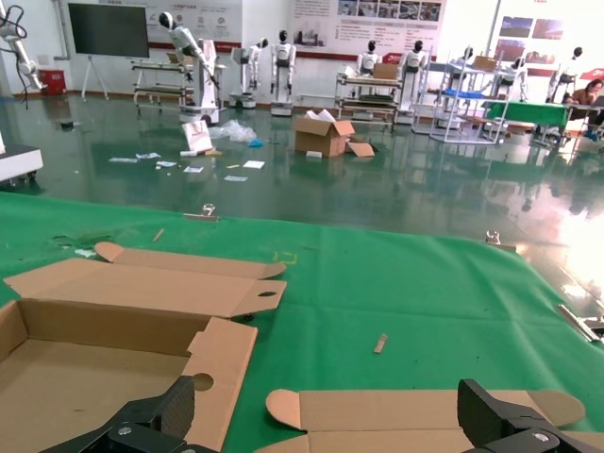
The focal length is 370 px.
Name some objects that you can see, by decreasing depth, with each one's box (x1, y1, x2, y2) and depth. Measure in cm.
1. humanoid robot: [229, 39, 268, 109], 565.6 cm
2. red box: [39, 70, 66, 95], 564.0 cm
3. humanoid robot: [271, 30, 296, 116], 552.7 cm
4. black display screen: [69, 3, 149, 58], 538.9 cm
5. open brown cardboard box: [373, 63, 398, 80], 514.9 cm
6. humanoid robot: [357, 41, 382, 76], 513.9 cm
7. humanoid robot: [399, 41, 428, 113], 503.5 cm
8. humanoid robot: [159, 12, 219, 126], 496.1 cm
9. humanoid robot: [437, 45, 474, 129], 490.7 cm
10. humanoid robot: [545, 47, 583, 103], 481.4 cm
11. humanoid robot: [481, 57, 528, 102], 476.7 cm
12. clear plastic bag: [209, 120, 257, 143], 460.7 cm
13. open brown cardboard box: [294, 117, 355, 158], 394.6 cm
14. humanoid robot: [0, 0, 45, 184], 256.7 cm
15. metal binder clip: [183, 204, 219, 222], 79.4 cm
16. open brown cardboard box: [5, 243, 286, 318], 50.4 cm
17. open brown cardboard box: [0, 299, 257, 453], 37.7 cm
18. open brown cardboard box: [258, 390, 585, 453], 35.1 cm

